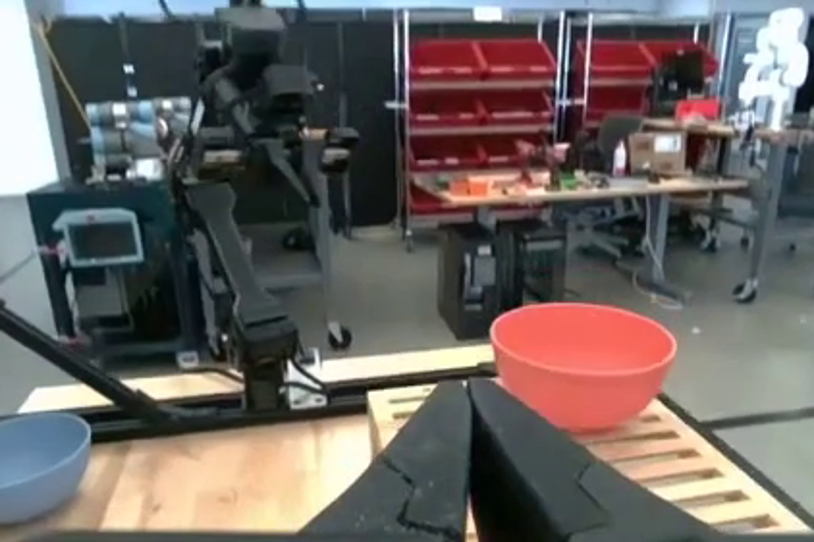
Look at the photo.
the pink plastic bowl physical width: 4.9in
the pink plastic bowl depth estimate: 22.7in
